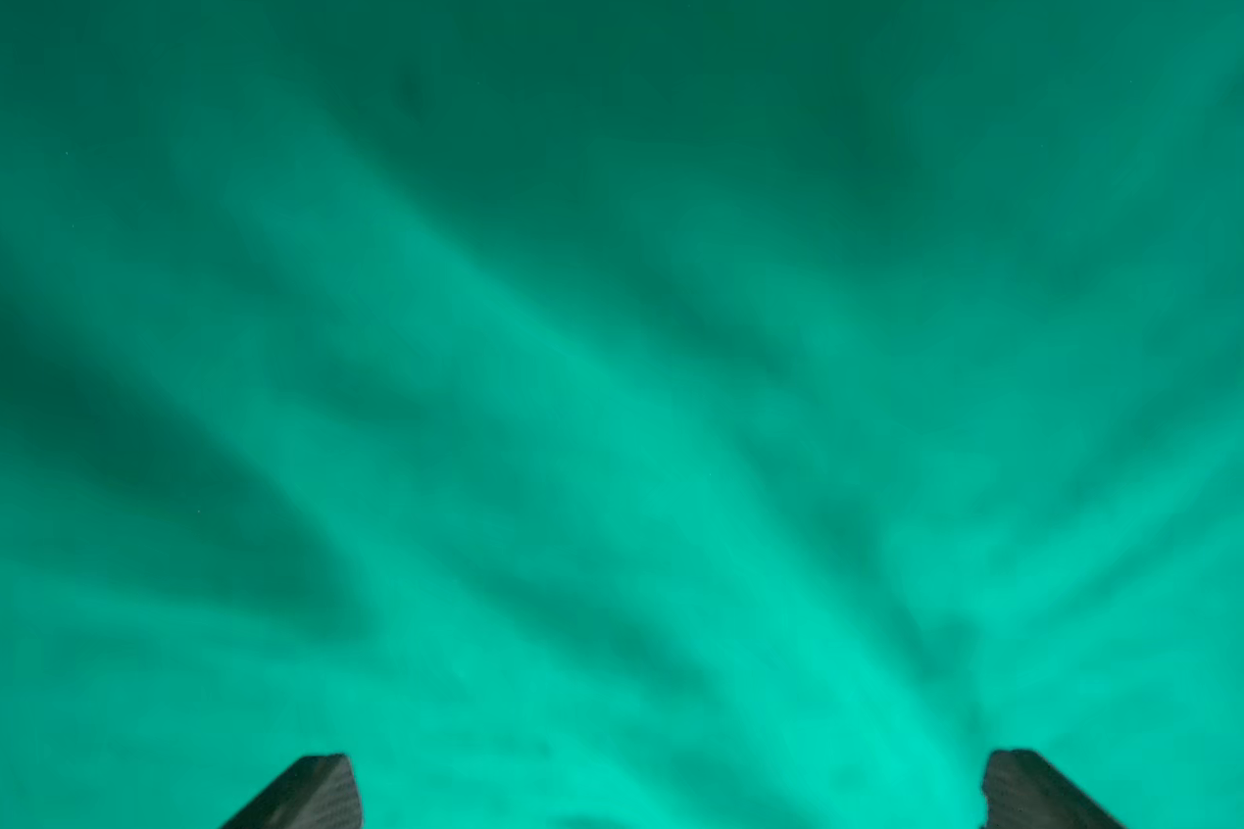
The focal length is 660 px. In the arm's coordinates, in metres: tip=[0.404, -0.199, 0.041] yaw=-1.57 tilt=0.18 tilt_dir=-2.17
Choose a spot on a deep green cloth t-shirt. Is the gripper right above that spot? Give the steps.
Deep green cloth t-shirt: pixel (662, 331)
Going straight down, the gripper lands at: (644, 642)
Gap right in the picture ≈ 0.004 m
Gap up in the picture ≈ 0.057 m
Picture right, in the arm's axes = (cos(yaw), sin(yaw)) = (cos(-1.57), sin(-1.57)) = (0.001, -1.000)
Picture up, in the arm's axes = (-sin(yaw), cos(yaw)) = (1.000, 0.001)
Move = gap right * picture right + gap up * picture up = 0.004 * (0.001, -1.000) + 0.057 * (1.000, 0.001) = (0.057, -0.004) m
New position = tip + move = (0.404, -0.199) + (0.057, -0.004) = (0.461, -0.203) m
Distance to move = sqrt(0.057^2 + (-0.004)^2) = 0.057 m
Lined up (within 0.02 m)? 0.057 >= 0.02, so no
